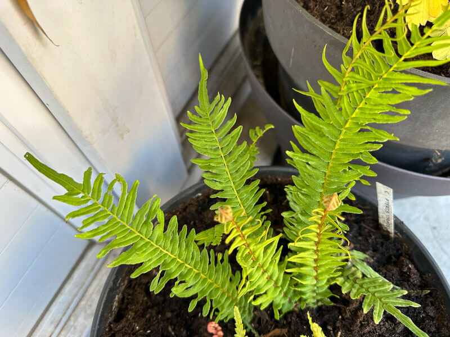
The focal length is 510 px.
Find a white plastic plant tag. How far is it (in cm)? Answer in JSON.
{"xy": [385, 207], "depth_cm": 62.1}
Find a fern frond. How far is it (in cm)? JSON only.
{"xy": [238, 198], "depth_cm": 54.3}
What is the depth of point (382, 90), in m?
0.424
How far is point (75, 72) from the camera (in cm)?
54.3
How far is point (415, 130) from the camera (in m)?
0.579
